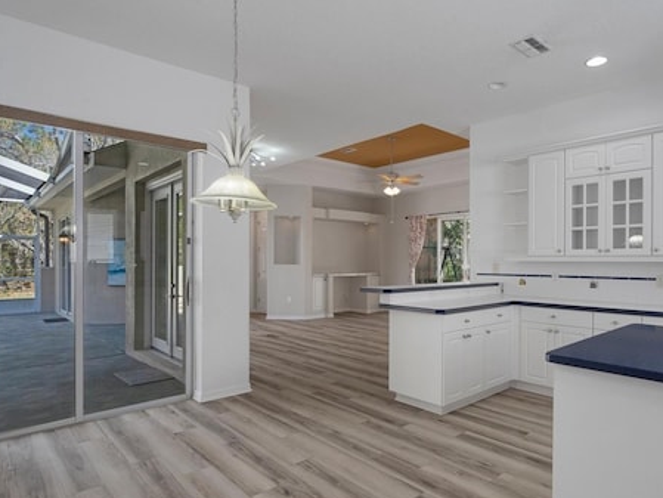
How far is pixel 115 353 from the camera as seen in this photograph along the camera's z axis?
161 inches

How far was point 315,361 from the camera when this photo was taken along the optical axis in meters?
5.74

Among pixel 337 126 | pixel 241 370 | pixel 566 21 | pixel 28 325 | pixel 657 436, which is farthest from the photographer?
pixel 337 126

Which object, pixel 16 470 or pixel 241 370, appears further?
pixel 241 370

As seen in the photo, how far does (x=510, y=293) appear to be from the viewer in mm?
4940

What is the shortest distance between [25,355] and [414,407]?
3.01 m

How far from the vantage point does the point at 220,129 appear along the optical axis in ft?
14.4

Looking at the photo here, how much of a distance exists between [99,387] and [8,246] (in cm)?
130

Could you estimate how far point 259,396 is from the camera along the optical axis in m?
4.30

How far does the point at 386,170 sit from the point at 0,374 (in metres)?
7.80

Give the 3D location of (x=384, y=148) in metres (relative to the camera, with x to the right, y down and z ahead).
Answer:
(0.97, -1.76, 8.07)

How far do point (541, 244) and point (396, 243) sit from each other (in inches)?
248

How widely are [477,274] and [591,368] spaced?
3647 mm

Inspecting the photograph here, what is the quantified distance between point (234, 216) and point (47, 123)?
1.97 meters

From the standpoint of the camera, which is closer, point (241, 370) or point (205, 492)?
point (205, 492)

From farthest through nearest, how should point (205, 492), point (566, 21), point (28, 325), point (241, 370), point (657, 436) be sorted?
point (241, 370) > point (28, 325) > point (566, 21) > point (205, 492) > point (657, 436)

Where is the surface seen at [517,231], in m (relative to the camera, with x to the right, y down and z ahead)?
(2.13, -0.20, 5.00)

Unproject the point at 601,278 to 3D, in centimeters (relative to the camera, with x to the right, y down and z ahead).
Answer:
(265, 29, 419)

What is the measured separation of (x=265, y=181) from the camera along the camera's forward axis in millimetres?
9559

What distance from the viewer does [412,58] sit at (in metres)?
3.72

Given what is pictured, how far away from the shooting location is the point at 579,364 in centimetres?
169

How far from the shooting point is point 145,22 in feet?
11.3

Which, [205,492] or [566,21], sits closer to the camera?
[205,492]
